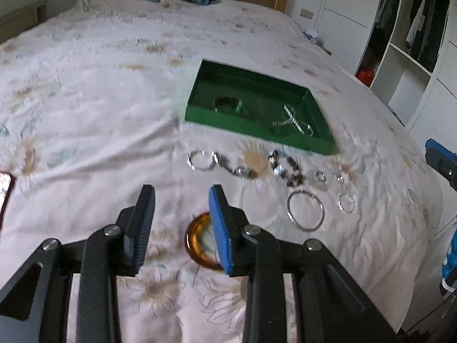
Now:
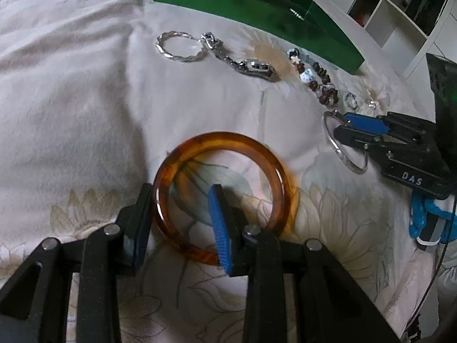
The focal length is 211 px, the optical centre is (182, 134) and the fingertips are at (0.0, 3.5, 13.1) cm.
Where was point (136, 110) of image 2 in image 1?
[179, 195]
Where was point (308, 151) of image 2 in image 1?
[269, 217]
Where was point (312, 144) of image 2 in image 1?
[272, 214]
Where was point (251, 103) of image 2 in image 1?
[236, 193]
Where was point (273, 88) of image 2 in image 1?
[251, 183]
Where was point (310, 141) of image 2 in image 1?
[271, 212]
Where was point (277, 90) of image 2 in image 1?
[253, 184]
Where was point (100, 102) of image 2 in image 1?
[161, 191]
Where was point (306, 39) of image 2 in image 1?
[289, 136]
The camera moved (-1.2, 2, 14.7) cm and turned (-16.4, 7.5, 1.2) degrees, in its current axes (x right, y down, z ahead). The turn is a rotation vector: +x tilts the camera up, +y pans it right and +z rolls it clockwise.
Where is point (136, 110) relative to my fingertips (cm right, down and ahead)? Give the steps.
Same point in image 1: (179, 195)
Lens distortion: too large to triangulate
Depth: about 11.7 cm
Right of the camera = (x - centre x) * depth / focal length = (136 - 182) * 11.7 / 211 = -2.6 cm
Down from the camera = (y - centre y) * depth / focal length = (110 - 134) * 11.7 / 211 = -1.3 cm
From the fingertips = (right, down, depth) - fingertips = (-2.6, -1.3, 11.7) - (0.0, 3.5, 13.1) = (-2.6, -4.8, -1.4) cm
Between the fingers? no
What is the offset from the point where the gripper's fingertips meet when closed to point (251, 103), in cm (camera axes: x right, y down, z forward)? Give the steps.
Same point in image 1: (236, 193)
Lens distortion: small
Corrected for the turn = (236, 193) rotated by (16.4, -7.5, -1.2) degrees = (206, 130)
Disparity in x = 206 - 251 = -45 px
Pixels from centre = 206 - 182 = 24 px
Depth = (focal length * move right - pixels from centre * move ahead) / disparity = (211 * (-1.2) - 24 * 14.7) / (-45) = (-253.2 - 352.8) / (-45) = -606 / (-45) = 13.5 cm
Right of the camera: about 4.6 cm
Down from the camera: about -2.1 cm
From the fingertips = (right, down, depth) - fingertips = (4.6, -2.1, 13.5) - (0.0, 3.5, 13.1) = (4.6, -5.6, 0.4) cm
Between the fingers? no
